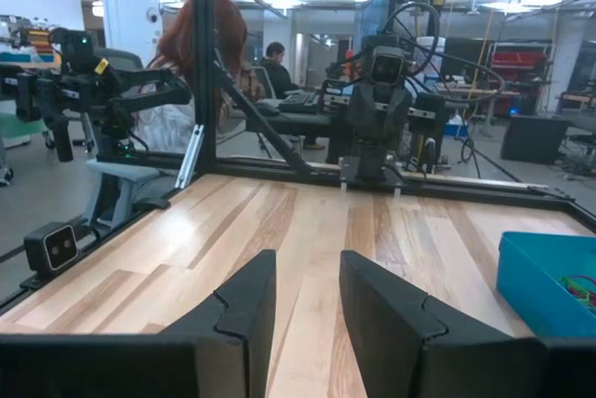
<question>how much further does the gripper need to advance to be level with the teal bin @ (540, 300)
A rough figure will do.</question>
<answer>That'd be 0.19 m.</answer>
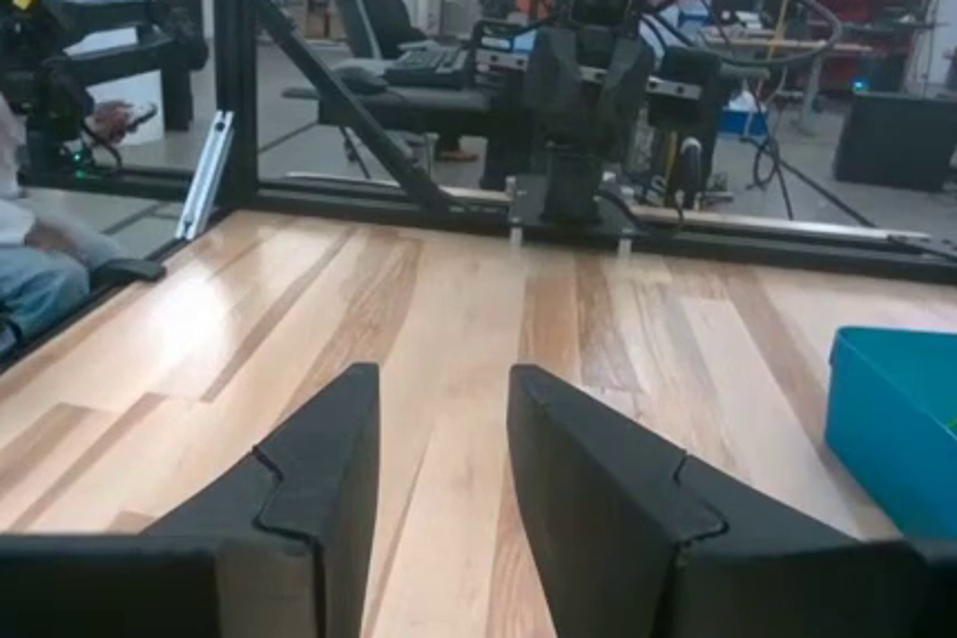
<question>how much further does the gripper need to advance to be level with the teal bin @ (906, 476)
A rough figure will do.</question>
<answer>That'd be 0.20 m.</answer>
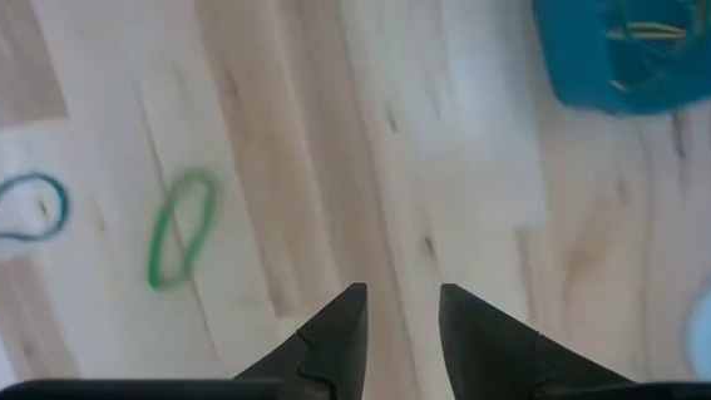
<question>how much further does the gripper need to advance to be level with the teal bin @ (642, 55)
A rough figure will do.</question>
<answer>That'd be 0.15 m.</answer>
